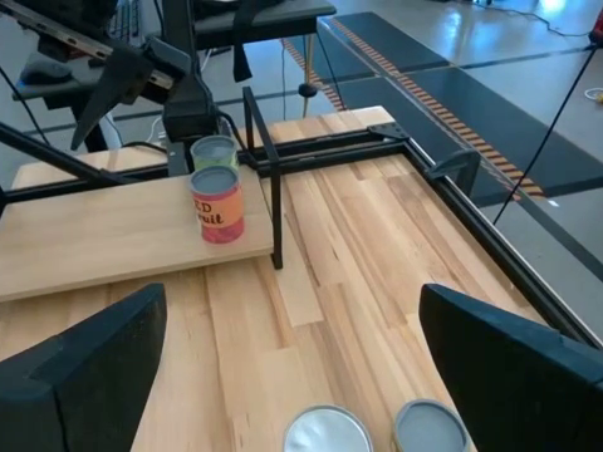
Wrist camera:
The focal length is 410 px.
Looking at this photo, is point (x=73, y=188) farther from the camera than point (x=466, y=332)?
Yes

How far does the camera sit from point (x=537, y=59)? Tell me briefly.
Estimated at 3362 mm.

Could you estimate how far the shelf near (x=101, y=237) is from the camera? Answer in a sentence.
It's about 551 mm away.

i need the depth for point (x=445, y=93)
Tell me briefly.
Depth: 2944 mm.

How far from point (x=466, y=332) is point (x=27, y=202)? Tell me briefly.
Best guess: 701 mm.

